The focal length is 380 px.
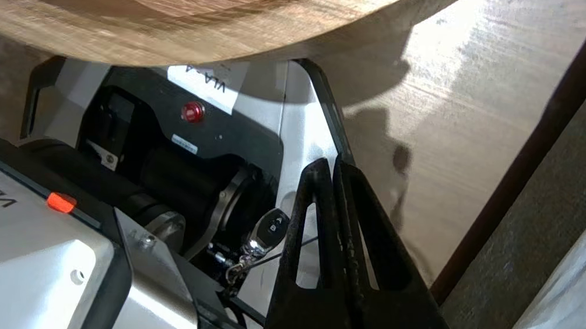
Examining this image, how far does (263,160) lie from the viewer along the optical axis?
19.70 inches

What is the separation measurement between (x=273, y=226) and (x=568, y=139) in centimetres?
39.6

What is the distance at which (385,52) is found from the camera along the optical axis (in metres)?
0.677

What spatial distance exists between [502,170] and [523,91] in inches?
5.23

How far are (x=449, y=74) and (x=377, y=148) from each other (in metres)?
0.177

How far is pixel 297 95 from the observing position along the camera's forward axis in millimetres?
471

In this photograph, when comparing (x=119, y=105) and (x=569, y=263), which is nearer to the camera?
(x=569, y=263)

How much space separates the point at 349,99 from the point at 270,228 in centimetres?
42.2

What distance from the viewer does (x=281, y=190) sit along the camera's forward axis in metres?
0.504

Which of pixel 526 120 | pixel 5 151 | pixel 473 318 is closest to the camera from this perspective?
pixel 5 151

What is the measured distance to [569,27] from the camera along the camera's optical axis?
587 mm

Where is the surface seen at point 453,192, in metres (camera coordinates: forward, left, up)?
(0.667, -0.286, -0.051)

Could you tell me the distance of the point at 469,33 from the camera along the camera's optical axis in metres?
0.630

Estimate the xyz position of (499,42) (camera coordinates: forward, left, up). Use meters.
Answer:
(0.620, -0.337, 0.200)

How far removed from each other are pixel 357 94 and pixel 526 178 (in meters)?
0.322

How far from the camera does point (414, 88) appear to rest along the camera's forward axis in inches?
26.47

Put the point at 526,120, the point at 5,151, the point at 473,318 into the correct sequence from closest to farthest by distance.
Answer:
the point at 5,151 < the point at 473,318 < the point at 526,120

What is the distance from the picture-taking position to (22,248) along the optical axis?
0.719 ft

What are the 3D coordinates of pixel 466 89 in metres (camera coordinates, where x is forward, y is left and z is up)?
(0.641, -0.294, 0.127)

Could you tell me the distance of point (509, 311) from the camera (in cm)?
40.1

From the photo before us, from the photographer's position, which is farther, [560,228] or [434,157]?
[434,157]

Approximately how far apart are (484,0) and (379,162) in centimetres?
31.4

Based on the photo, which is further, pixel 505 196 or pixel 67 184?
pixel 505 196
